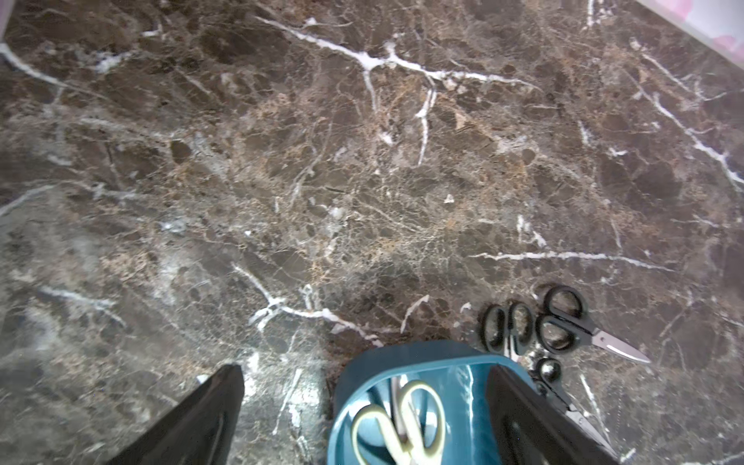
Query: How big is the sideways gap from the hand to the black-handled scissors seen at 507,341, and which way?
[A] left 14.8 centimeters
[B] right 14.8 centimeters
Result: [B]
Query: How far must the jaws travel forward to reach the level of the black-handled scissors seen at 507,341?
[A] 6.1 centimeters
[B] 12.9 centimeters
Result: [B]
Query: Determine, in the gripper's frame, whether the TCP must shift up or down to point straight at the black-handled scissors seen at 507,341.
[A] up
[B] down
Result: [B]
